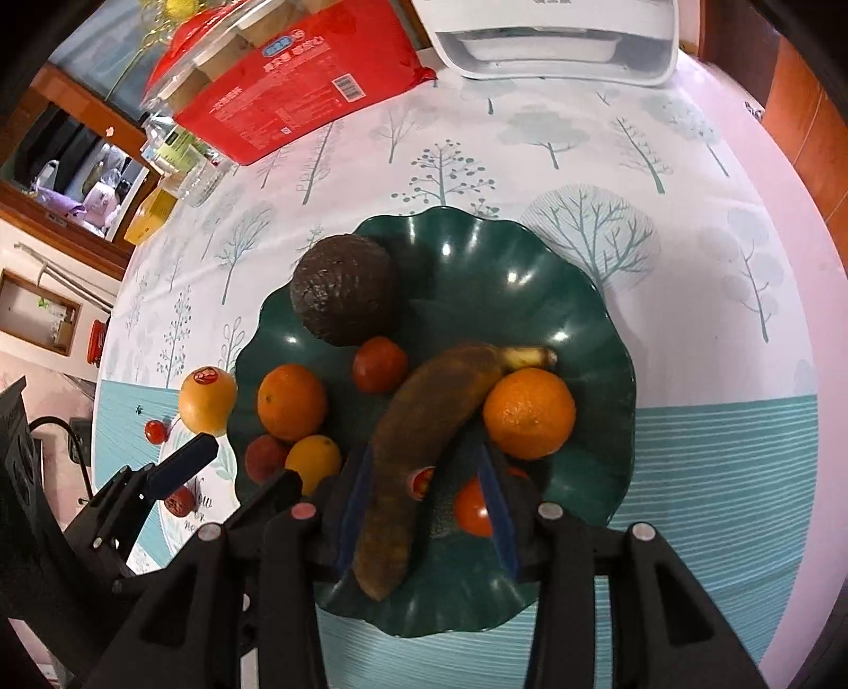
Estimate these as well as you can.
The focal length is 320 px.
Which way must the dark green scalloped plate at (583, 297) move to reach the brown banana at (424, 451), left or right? left
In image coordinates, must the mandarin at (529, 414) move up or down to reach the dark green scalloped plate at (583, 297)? up
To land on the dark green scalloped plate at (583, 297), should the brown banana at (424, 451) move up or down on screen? up
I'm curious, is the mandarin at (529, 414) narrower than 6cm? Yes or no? yes
